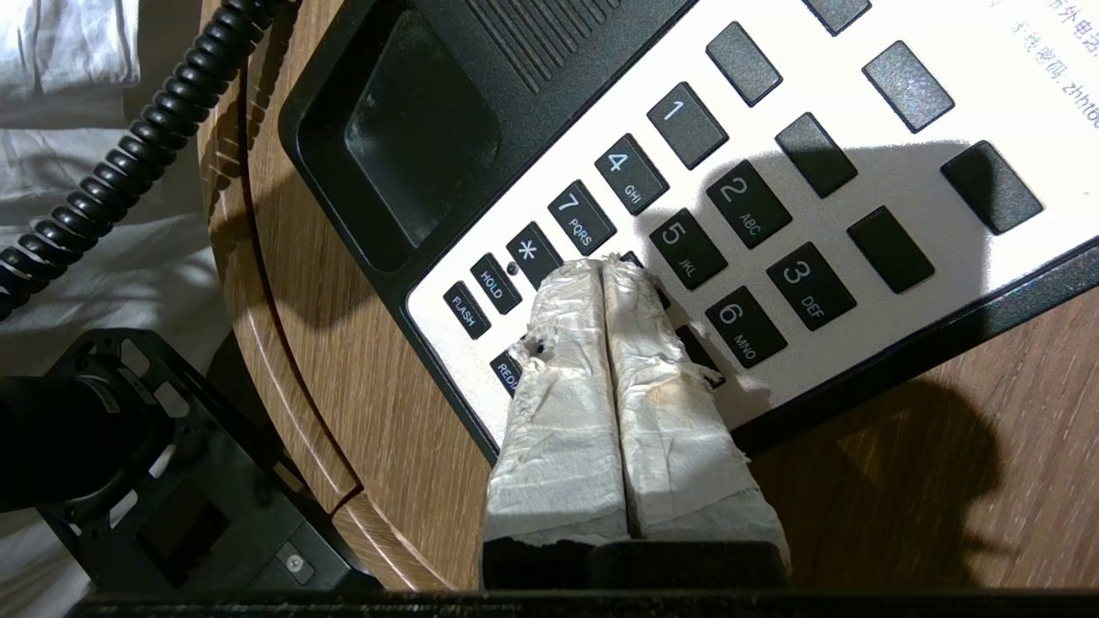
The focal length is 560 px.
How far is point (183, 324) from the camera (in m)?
0.448
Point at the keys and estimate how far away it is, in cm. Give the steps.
Position in the image: (687, 250)
Edges: (667, 221), (709, 278)
Size in pixels = sqrt((709 - 667)^2 + (278 - 221)^2) = 71 px
Real size: about 1.5 cm
Distance = focal length * real size / size in pixels = 560 * 1.5 / 71 = 11.8 cm
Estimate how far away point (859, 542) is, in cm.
14.8
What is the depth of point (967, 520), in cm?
13.8
